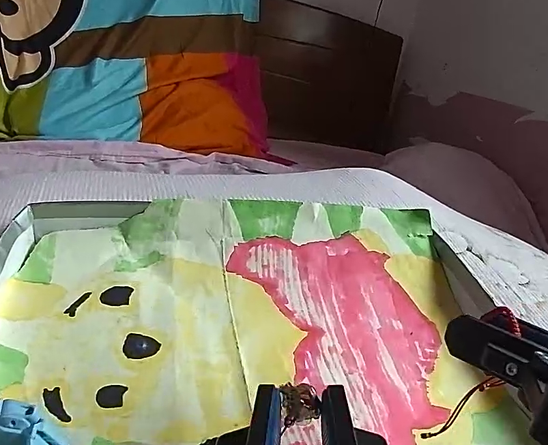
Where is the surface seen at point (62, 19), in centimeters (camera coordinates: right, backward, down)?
(-62.9, -103.9, -63.3)

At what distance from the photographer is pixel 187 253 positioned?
0.30m

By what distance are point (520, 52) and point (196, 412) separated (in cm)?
137.6

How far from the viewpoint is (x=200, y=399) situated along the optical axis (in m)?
0.21

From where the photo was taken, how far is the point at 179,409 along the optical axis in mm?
200

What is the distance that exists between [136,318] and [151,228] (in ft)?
0.26

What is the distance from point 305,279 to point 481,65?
1.31m

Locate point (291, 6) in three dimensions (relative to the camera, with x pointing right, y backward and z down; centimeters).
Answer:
(5.3, -141.6, -81.1)

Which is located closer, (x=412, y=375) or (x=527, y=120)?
(x=412, y=375)

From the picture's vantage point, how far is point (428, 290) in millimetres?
322

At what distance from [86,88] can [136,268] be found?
91.2 cm

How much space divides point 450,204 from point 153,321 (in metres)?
0.89

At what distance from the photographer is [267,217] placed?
1.078 feet

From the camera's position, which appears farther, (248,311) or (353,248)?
(353,248)

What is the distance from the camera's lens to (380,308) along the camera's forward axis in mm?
301

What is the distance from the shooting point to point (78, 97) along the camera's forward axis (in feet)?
3.24

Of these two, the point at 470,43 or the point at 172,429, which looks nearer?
the point at 172,429

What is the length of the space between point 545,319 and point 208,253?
0.31 metres

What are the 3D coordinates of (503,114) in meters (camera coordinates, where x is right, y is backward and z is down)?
(0.709, -1.159, -0.370)

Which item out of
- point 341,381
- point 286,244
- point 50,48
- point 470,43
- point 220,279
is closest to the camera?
point 341,381

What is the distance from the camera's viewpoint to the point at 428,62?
4.987ft

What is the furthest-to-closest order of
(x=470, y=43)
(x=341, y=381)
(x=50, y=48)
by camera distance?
(x=470, y=43), (x=50, y=48), (x=341, y=381)

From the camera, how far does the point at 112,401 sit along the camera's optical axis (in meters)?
0.20
